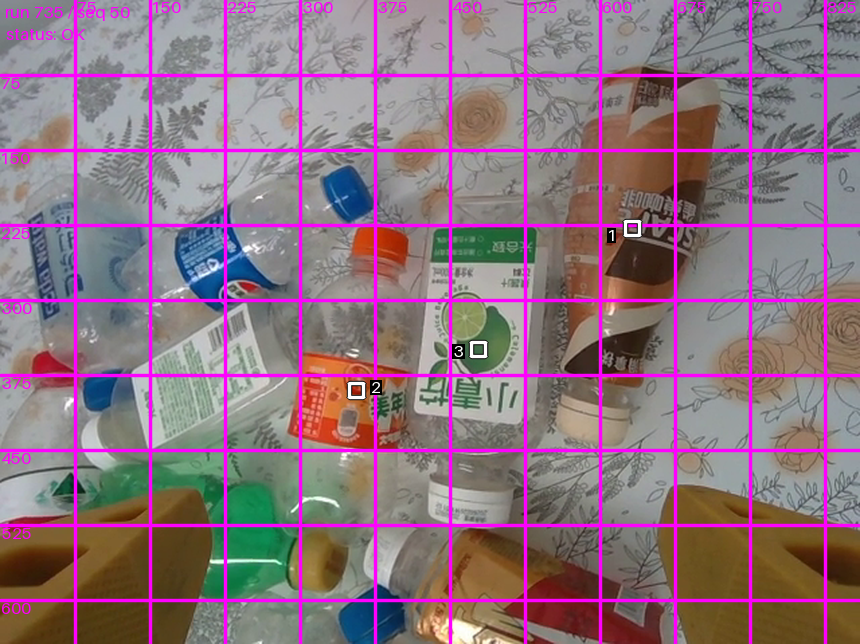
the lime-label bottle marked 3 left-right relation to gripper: right
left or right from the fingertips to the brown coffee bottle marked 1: right
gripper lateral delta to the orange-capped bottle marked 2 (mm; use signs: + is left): 36
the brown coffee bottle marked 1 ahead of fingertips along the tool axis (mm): 144
